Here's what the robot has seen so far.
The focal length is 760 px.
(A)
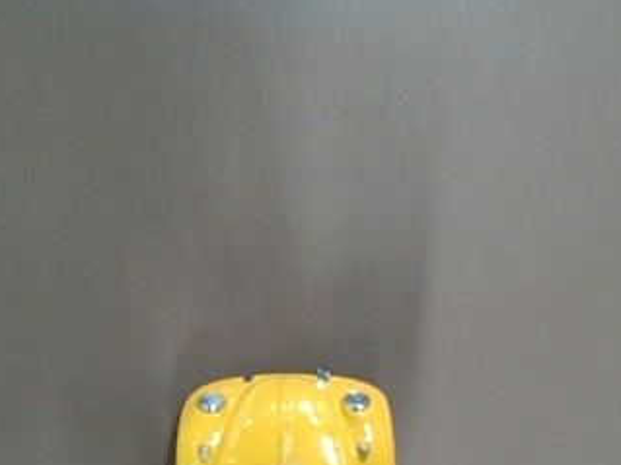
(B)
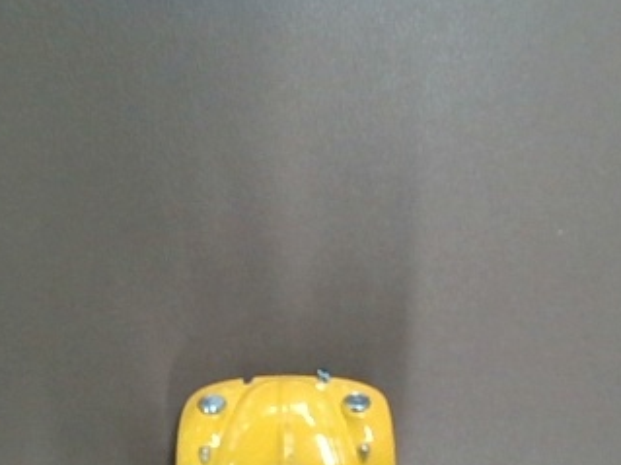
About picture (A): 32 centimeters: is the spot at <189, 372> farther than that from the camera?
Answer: No.
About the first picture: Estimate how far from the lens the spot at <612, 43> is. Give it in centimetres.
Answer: 18.2 centimeters.
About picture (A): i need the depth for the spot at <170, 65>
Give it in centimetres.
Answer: 17.5 centimeters.
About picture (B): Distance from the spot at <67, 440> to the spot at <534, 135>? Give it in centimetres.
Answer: 12.6 centimeters.
